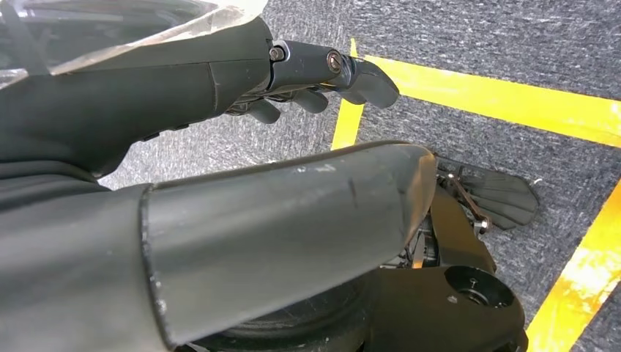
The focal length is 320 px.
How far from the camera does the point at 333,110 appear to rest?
0.746 meters

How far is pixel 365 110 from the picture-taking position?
2.289ft
